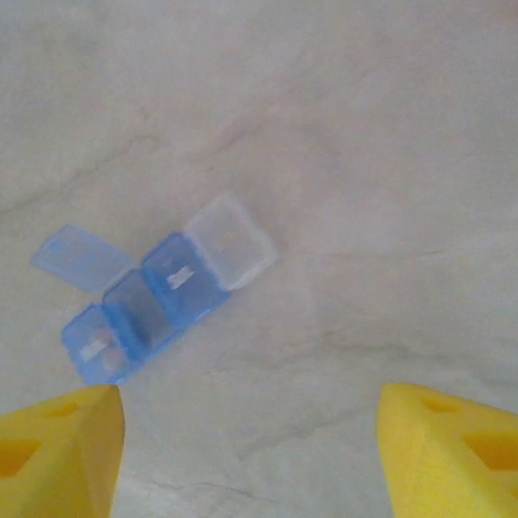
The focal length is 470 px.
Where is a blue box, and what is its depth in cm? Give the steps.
Pixel: (176, 274)
Endpoints: (156, 248), (205, 313)
Apparent span = sqrt((205 - 156)^2 + (313 - 248)^2) = 81 px
True span: about 3.9 cm
Distance from the camera = focal length * true span / apparent span = 470 * 3.9 / 81 = 22.6 cm
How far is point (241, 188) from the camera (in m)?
0.236
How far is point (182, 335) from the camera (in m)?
0.238
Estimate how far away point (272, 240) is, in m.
0.227
